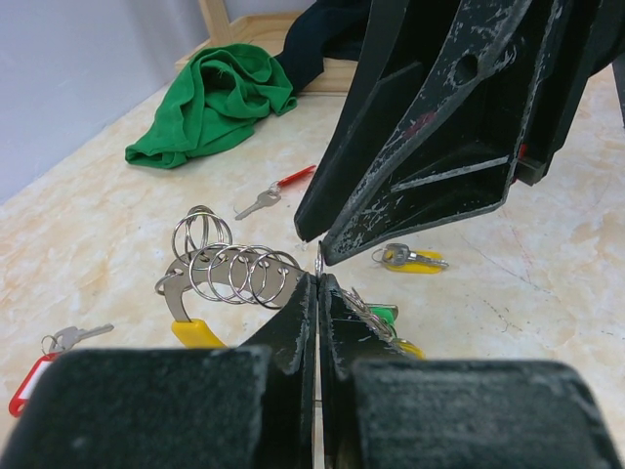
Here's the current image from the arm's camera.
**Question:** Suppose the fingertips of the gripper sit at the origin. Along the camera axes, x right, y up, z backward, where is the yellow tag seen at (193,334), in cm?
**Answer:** (-6.0, -2.8, -3.2)

